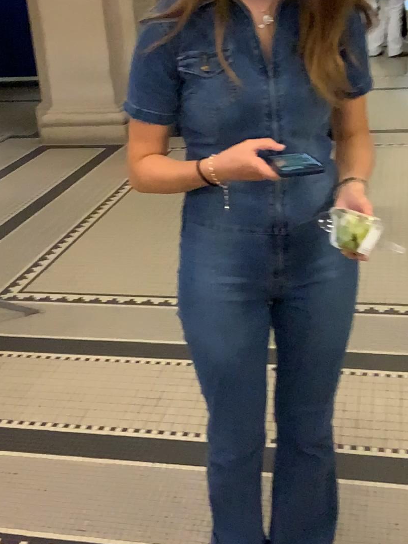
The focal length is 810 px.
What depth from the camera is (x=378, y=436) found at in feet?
8.11

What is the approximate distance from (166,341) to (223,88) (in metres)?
1.90

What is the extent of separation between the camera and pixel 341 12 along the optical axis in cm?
136

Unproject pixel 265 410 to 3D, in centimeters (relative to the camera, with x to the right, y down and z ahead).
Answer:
(13, 30, 179)

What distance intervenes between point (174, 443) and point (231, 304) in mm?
1090

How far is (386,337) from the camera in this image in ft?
9.97

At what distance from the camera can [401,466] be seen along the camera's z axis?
2.33 metres

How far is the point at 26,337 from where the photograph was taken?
327cm

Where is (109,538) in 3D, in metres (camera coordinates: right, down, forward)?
(-0.25, 0.69, 2.16)

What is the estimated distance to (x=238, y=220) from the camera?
1.46 meters

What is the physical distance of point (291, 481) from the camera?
1824 millimetres

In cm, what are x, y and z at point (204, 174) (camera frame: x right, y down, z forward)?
(0, -17, 141)

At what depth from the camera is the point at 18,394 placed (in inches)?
113

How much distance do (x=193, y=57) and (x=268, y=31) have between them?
141 millimetres

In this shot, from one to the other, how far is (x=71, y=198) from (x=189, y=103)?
11.7 ft

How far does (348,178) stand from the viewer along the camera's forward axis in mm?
1527
